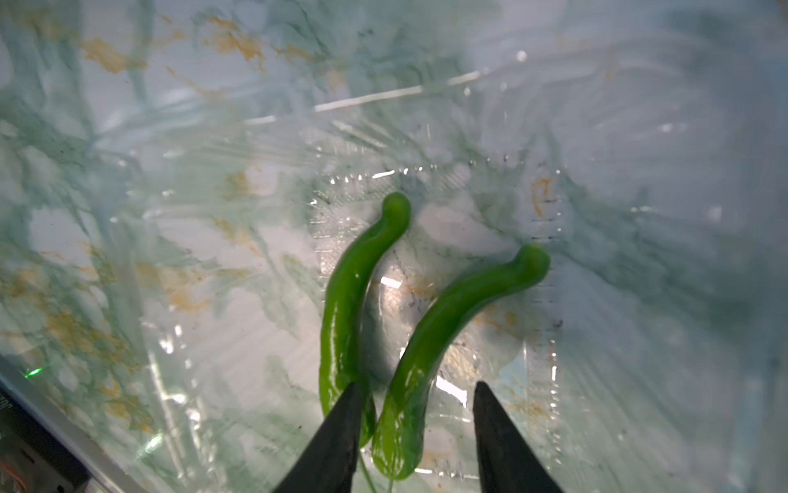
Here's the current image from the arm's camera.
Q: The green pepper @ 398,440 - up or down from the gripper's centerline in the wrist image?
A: down
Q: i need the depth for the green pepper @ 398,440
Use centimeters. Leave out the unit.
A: 10.4
